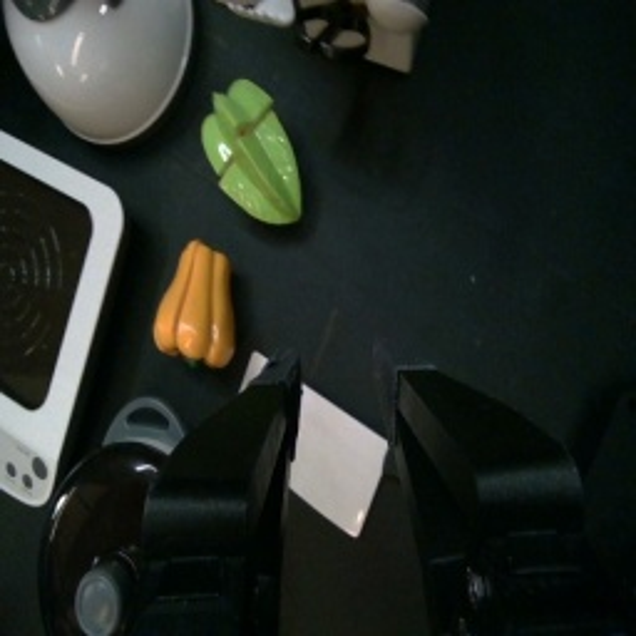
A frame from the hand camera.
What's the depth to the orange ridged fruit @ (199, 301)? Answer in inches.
Looks like 10 inches.
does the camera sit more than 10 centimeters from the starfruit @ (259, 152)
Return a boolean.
true
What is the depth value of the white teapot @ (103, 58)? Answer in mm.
About 249 millimeters from the camera.
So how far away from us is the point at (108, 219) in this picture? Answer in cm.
It's about 26 centimeters away.
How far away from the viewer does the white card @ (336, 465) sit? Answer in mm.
About 261 millimeters from the camera.
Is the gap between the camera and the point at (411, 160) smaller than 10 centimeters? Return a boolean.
false
